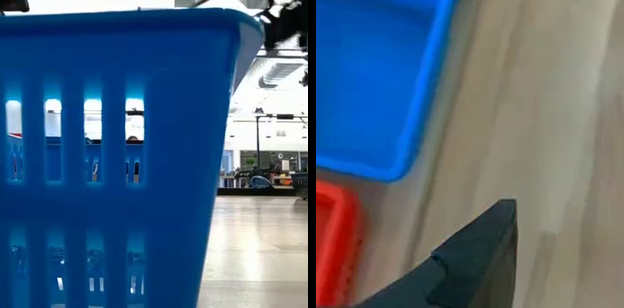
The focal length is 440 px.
Between the spot at pixel <486, 100> and the spot at pixel <501, 289>, the one more in the foreground is the spot at pixel <501, 289>.
The spot at pixel <585, 231> lies at roughly 30.9 cm from the camera.
The spot at pixel <497, 297> lies at roughly 7.8 cm from the camera.
The distance from the camera to the spot at pixel <375, 156> comes out to 29.1 cm.
For the spot at pixel <504, 284> versus the spot at pixel <339, 272>, the deeper object is the spot at pixel <339, 272>.
